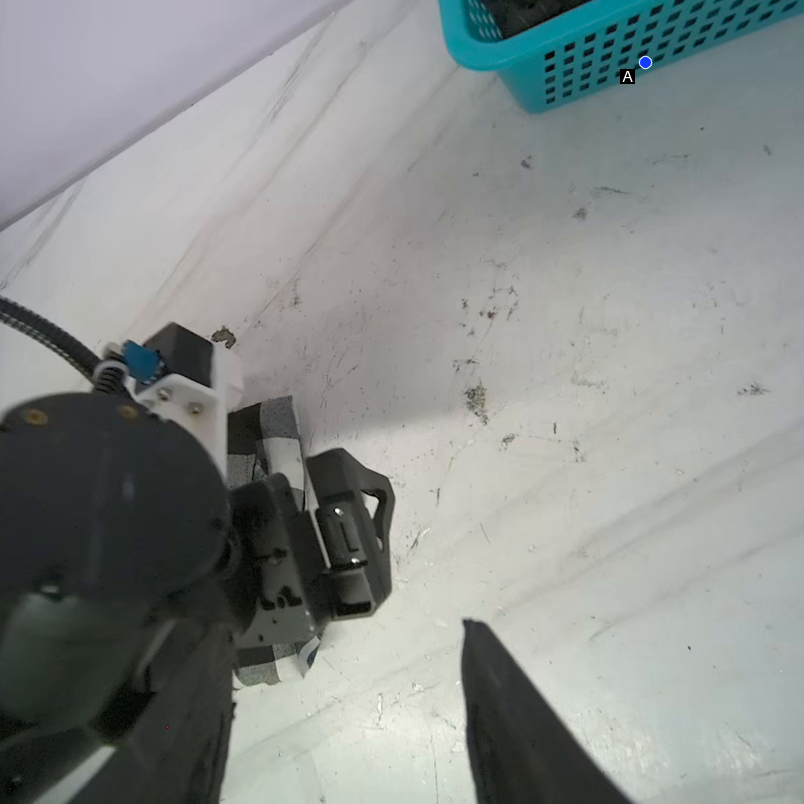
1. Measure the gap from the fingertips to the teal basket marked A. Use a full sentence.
The distance separating the teal basket marked A from the fingertips is 0.375 m.
